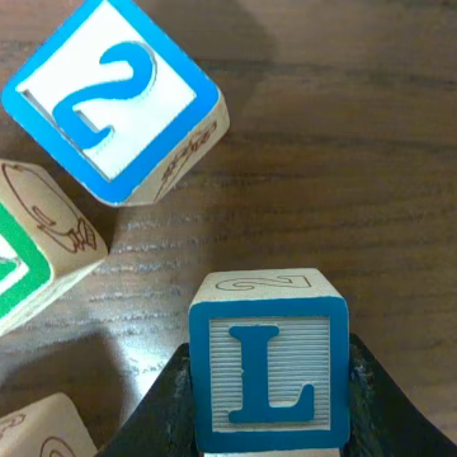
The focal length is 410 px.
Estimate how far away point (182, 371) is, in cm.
7.9
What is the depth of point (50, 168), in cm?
10.5
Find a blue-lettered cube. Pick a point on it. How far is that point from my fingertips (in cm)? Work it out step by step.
Where the fingertips would meet: at (256, 377), depth ≈ 9.5 cm
Blue-lettered cube: at (113, 99), depth ≈ 7.5 cm
Ahead = object depth − fingertip depth = 7.5 − 9.5 = -2.0 cm
Right of the fingertips ≈ -2.6 cm
Down from the fingertips ≈ -5.8 cm
Straight-line distance = √(ahead² + right² + down²) = √((-2.0)² + (-2.6)² + (-5.8)²) = 6.7 cm
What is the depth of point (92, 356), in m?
0.108
